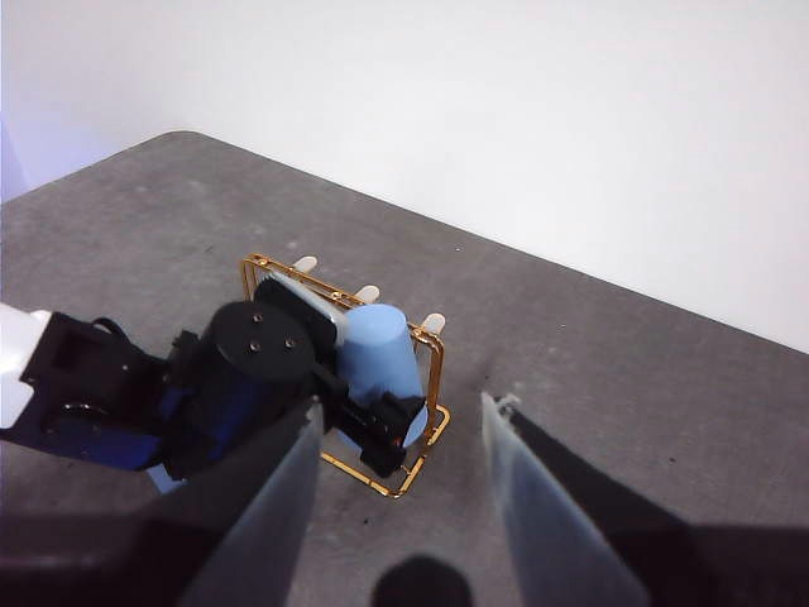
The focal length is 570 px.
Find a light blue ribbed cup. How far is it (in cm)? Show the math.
Location: (377, 363)
Edge pixels: (362, 307), (383, 393)
Span in the image = sqrt((383 - 362)^2 + (393 - 307)^2) = 89 px
Actual span ≈ 5.7 cm
Distance = focal length * actual span / span in the image = 570 * 5.7 / 89 = 36.5 cm
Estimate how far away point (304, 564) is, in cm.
51.3
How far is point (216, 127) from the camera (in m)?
1.057
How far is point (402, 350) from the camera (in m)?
0.358
